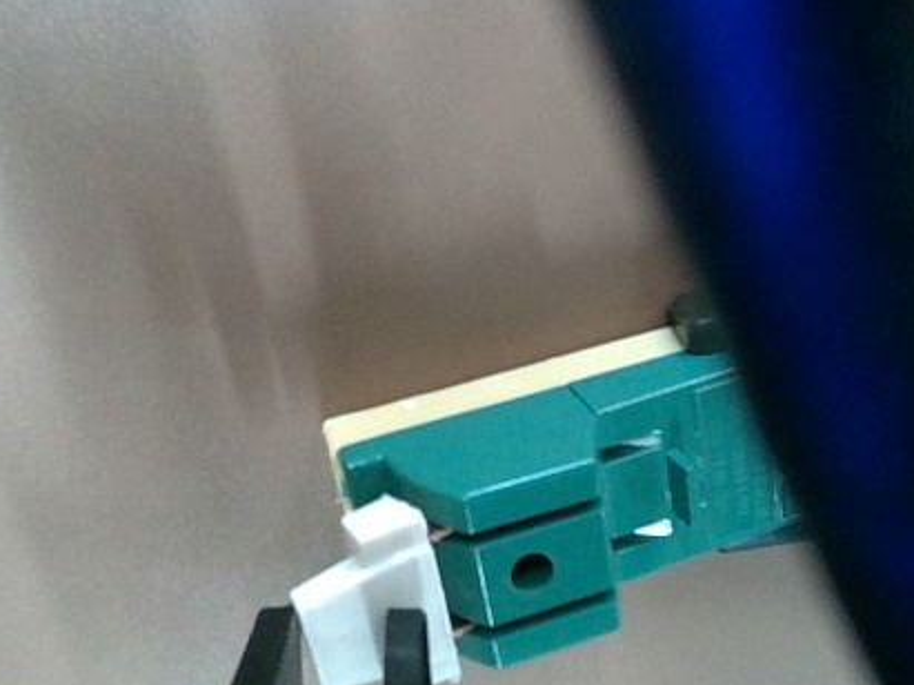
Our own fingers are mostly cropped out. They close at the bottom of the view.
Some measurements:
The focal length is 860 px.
Which way must you shift to be aligned with the load switch @ (570, 505): left or right?
=> The load switch @ (570, 505)? right.
Robot, how far up or down in your own frame do you need to shift to line up with the load switch @ (570, 505)?
=> 30mm up in the wrist view.
